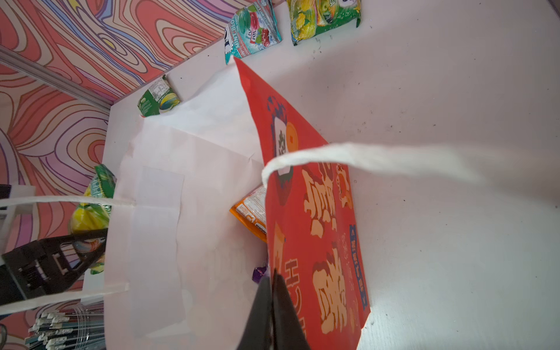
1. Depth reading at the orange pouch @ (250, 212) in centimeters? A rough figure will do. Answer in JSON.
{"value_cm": 29}
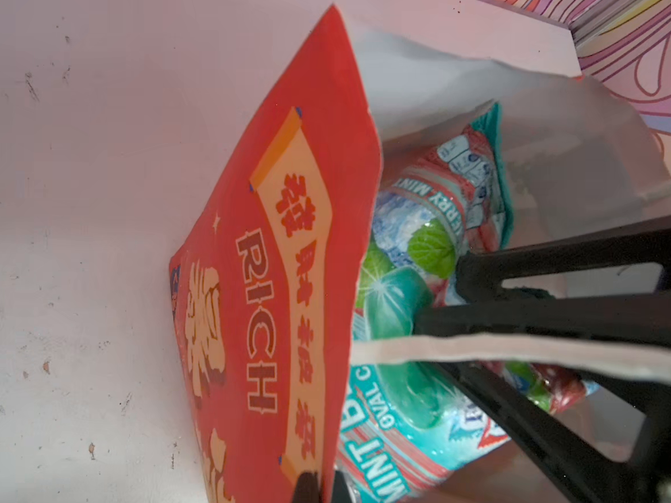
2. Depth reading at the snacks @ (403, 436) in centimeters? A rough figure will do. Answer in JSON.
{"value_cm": 14}
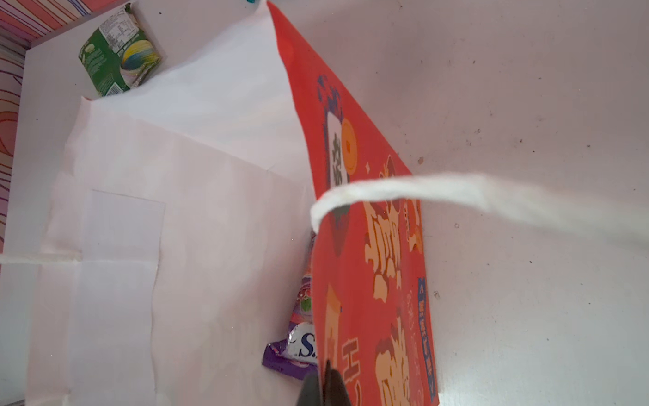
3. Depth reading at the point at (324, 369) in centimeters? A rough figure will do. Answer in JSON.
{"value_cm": 8}
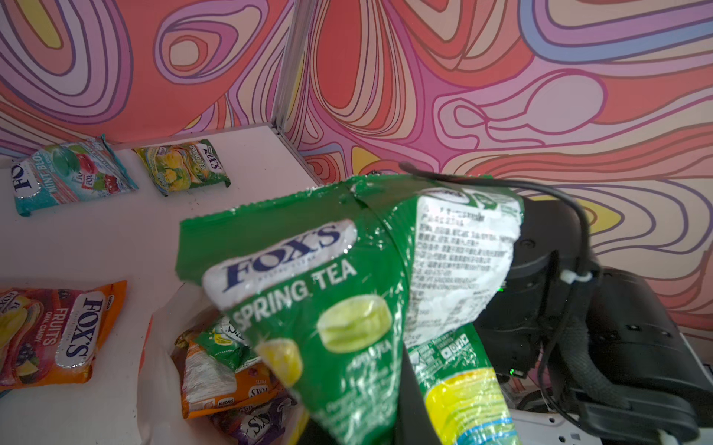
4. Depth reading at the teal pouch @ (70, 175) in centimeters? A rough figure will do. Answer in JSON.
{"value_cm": 44}
